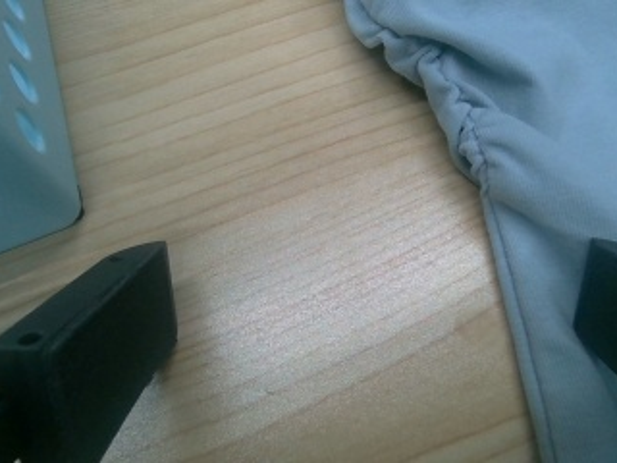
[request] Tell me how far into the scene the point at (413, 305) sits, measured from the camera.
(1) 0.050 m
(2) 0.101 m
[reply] (2) 0.101 m
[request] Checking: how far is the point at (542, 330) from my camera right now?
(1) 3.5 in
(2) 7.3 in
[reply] (1) 3.5 in
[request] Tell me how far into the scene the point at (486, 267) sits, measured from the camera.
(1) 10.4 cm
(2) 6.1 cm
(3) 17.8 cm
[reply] (1) 10.4 cm
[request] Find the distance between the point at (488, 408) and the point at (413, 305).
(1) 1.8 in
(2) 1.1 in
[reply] (2) 1.1 in
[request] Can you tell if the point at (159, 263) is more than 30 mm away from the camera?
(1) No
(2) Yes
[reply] (2) Yes
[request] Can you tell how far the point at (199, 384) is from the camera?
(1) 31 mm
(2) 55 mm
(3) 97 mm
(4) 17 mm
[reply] (3) 97 mm
